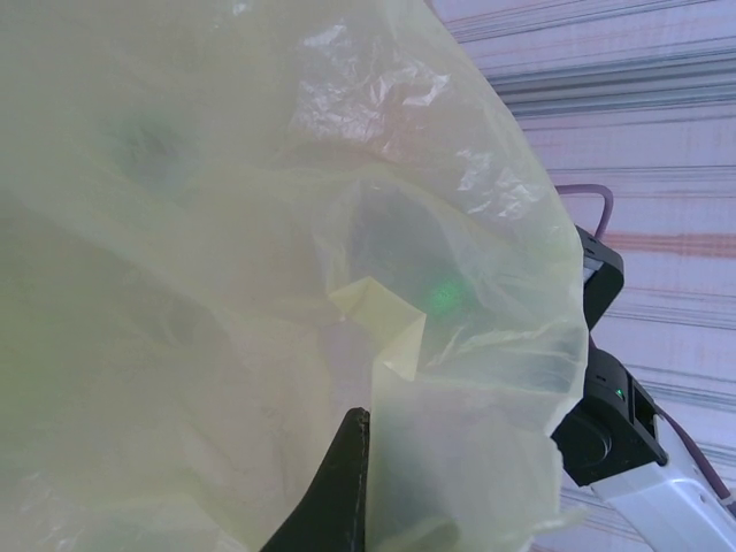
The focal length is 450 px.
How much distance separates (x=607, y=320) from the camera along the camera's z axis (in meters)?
0.710

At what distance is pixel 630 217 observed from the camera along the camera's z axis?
704 millimetres

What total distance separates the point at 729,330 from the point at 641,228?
0.617 feet

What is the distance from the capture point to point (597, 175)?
0.729 metres

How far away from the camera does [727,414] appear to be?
63.6cm

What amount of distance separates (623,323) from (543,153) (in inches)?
12.23

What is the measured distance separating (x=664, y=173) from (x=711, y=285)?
0.600 ft

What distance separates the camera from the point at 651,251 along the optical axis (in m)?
0.689

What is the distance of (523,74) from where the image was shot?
0.747 m

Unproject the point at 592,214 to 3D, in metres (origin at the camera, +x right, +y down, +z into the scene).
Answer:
(0.376, -0.096, 0.729)

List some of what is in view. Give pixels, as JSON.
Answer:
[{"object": "plastic bag", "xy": [230, 229]}]

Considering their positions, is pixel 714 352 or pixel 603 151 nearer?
pixel 714 352

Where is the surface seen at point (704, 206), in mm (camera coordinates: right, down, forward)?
(509, -99, 661)

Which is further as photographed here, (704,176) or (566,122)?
(566,122)

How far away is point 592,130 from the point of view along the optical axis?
73.5 cm

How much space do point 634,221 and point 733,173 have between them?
0.461 ft

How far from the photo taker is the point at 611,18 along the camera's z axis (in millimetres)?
588
